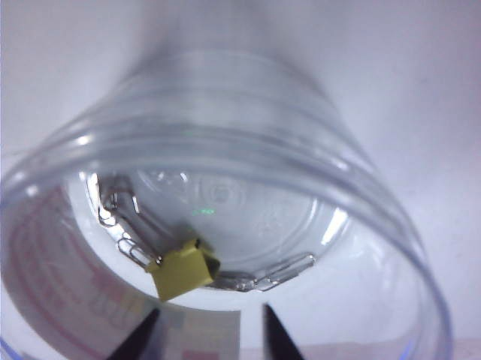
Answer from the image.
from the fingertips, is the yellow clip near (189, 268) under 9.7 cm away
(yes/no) Yes.
